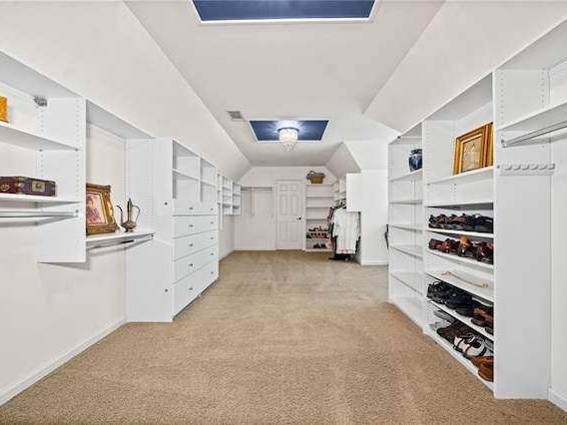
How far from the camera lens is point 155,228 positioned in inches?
119

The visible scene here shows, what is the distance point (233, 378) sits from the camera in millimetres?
1960

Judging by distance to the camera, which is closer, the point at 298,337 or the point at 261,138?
the point at 298,337

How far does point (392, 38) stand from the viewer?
2365 millimetres

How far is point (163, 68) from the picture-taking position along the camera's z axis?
2718 millimetres

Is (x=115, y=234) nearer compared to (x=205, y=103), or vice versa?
(x=115, y=234)

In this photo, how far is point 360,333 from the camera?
266 cm

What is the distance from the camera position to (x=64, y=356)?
2164 millimetres

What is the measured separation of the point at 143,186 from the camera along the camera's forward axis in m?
3.02

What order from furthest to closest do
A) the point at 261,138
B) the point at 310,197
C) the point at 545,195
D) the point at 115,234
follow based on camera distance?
the point at 310,197 > the point at 261,138 > the point at 115,234 > the point at 545,195

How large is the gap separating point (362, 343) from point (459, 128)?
1996 millimetres

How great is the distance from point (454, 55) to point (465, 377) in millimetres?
2266

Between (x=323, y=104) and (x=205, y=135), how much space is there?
1.89 m

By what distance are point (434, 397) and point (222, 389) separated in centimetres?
124

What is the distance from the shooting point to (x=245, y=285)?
443 centimetres

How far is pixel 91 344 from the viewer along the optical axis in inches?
96.8

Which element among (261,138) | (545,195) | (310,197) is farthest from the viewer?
(310,197)

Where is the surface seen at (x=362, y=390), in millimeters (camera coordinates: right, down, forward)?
(474, 1061, 1811)

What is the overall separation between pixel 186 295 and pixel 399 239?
2.52m

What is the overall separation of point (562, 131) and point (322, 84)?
2.14 metres

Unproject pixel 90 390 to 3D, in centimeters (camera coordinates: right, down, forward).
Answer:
(-115, 106, 185)

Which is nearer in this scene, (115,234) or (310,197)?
(115,234)

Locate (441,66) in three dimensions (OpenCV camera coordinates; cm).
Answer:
(130, -120, 249)
